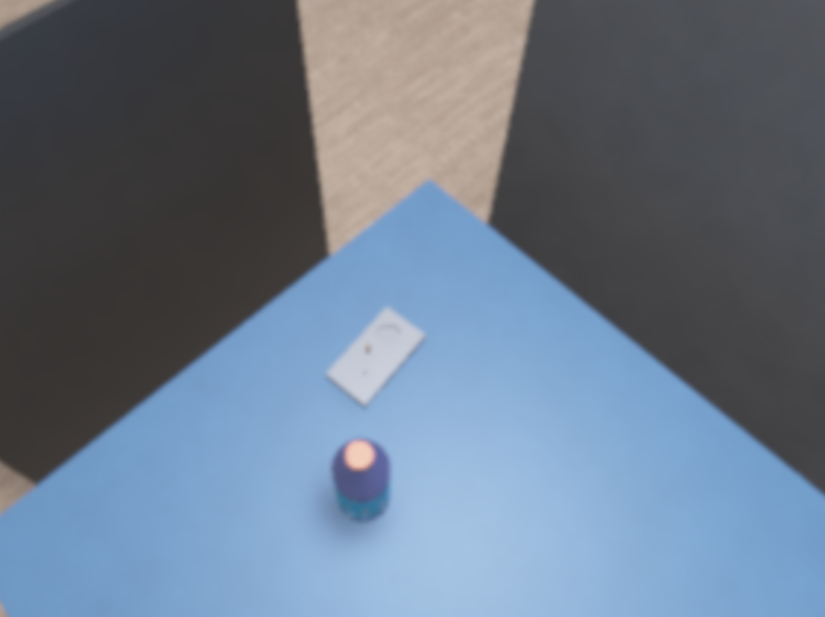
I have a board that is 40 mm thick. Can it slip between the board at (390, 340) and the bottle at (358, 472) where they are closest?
yes
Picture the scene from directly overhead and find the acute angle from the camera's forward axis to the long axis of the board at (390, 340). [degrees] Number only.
35
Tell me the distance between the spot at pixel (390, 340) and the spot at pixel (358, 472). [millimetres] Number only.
276
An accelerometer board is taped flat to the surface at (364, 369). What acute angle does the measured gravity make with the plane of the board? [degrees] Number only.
90
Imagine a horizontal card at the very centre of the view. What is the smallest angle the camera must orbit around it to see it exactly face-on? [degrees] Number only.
27
